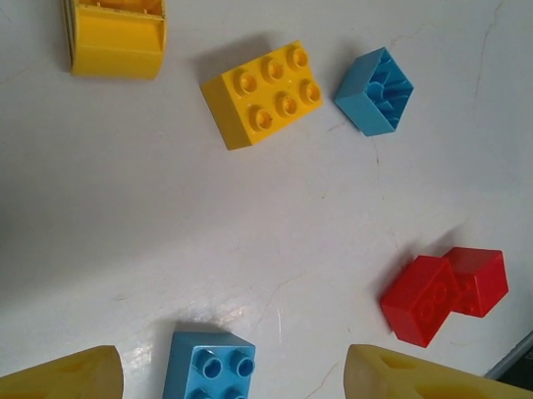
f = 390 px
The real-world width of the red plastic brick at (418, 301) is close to 3.8 cm.
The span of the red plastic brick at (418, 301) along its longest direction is 5.6 cm.
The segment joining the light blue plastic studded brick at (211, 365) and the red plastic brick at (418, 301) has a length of 13.7 cm.
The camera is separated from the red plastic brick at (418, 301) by 22.4 cm.
